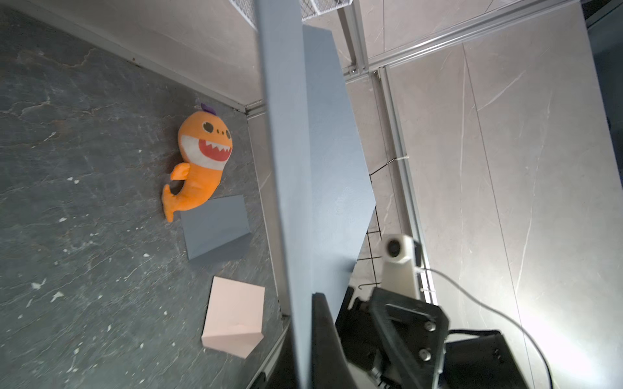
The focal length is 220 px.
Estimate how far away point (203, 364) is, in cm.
44.1
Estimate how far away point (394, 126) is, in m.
0.654
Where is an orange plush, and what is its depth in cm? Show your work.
Pixel: (204, 136)
Edge pixels: (187, 210), (213, 110)
Size in pixels = sqrt((213 - 187)^2 + (210 - 110)^2) = 103 px
Actual size ≈ 21.1 cm
Distance = focal length * actual size / size in pixels = 220 * 21.1 / 103 = 45.1 cm
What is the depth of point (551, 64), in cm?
54.6
